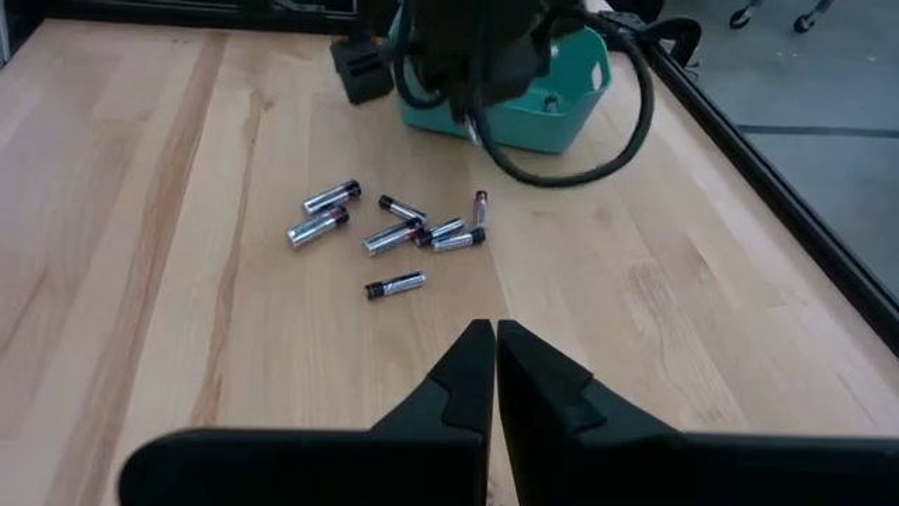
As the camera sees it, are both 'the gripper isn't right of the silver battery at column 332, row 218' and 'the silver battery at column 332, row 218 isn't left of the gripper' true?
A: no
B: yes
A
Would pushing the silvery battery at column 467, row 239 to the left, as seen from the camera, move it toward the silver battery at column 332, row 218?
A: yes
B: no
A
